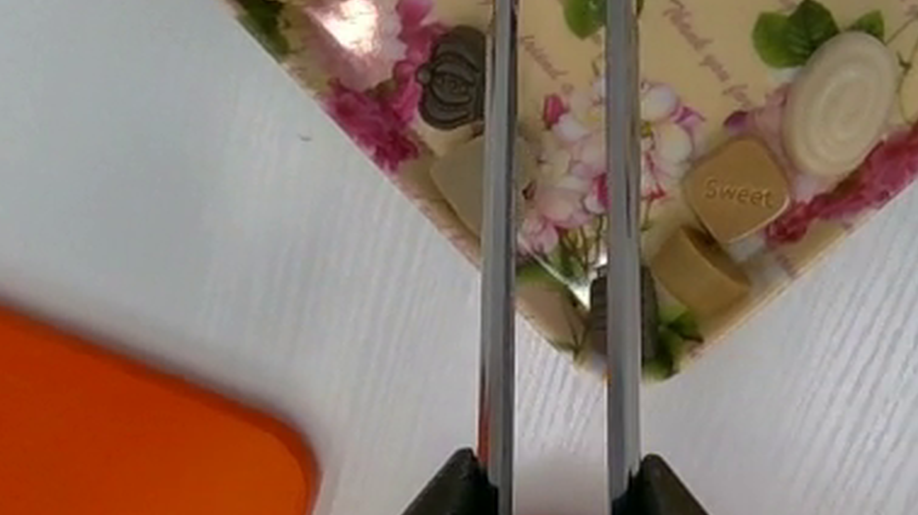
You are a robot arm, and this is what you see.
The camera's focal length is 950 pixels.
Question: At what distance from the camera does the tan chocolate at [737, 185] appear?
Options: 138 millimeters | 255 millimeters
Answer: 255 millimeters

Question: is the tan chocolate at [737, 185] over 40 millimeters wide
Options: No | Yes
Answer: No

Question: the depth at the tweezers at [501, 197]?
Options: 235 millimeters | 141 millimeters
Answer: 141 millimeters

